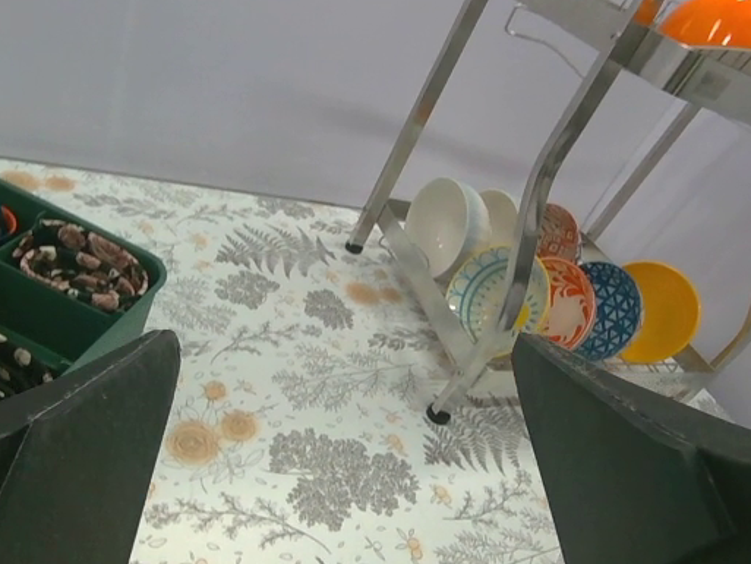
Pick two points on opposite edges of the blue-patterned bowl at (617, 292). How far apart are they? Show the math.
Physical span ≈ 10.4 cm
Opposite edges: (607, 357), (612, 263)
Span in pixels = √((612 − 607)² + (357 − 263)²) = 94 px
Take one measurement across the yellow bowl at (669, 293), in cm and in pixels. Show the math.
Physical span ≈ 11.7 cm
Opposite edges: (660, 360), (663, 264)
Span in pixels = √((663 − 660)² + (360 − 264)²) = 96 px
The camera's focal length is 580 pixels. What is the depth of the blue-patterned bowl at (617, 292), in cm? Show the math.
Distance from the camera = focal length × physical span / span in pixels = 580 × 10.4 / 94 = 64.2 cm
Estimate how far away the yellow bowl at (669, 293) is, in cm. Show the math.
Distance from the camera = focal length × physical span / span in pixels = 580 × 11.7 / 96 = 70.7 cm
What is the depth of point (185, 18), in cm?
61.4
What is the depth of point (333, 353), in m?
0.574
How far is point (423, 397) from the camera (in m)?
0.575
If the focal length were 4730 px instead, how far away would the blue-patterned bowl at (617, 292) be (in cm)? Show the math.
Distance from the camera = focal length × physical span / span in pixels = 4730 × 10.4 / 94 = 523.3 cm
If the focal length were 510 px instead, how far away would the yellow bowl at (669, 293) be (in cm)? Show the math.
Distance from the camera = focal length × physical span / span in pixels = 510 × 11.7 / 96 = 62.2 cm
